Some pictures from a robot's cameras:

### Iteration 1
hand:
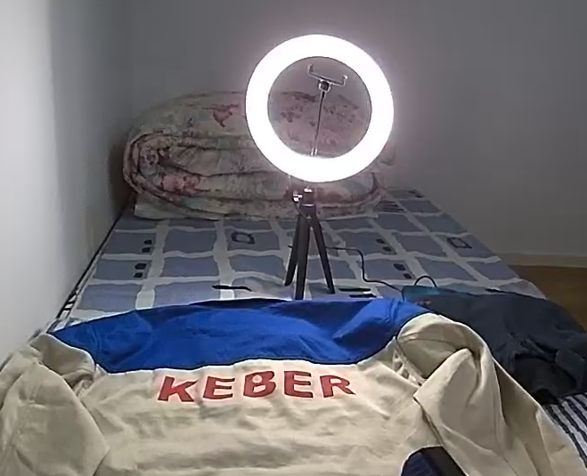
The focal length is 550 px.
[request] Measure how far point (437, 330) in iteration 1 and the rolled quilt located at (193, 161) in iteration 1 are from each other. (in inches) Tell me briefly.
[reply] Roughly 34.9 inches.

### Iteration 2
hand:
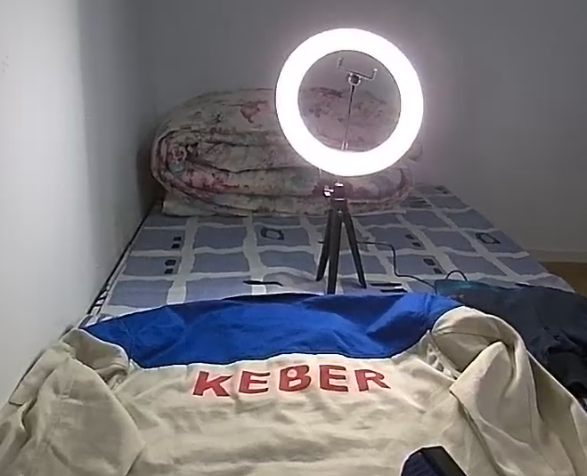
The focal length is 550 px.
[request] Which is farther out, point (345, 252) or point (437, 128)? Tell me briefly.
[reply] point (437, 128)
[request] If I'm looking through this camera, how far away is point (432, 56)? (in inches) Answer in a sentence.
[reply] Its depth is about 78.2 inches.
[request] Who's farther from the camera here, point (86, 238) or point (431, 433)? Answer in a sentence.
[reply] I'd go with point (86, 238).
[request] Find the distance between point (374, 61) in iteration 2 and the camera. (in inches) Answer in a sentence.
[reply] It's 37.9 inches away.
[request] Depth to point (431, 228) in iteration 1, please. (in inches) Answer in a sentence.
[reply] It's roughly 61.2 inches from the lens.
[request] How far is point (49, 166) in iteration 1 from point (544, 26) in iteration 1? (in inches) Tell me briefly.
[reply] approx 81.4 inches
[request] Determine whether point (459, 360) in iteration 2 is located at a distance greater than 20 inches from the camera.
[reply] Yep
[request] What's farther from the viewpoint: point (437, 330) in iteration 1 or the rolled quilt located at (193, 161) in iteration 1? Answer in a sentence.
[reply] It would be the rolled quilt located at (193, 161) in iteration 1.
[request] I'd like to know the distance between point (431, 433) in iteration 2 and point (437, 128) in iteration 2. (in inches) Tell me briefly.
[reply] Estimated: 64.6 inches.
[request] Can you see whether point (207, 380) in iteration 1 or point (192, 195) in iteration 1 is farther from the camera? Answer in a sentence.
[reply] Point (192, 195) in iteration 1 is more distant.
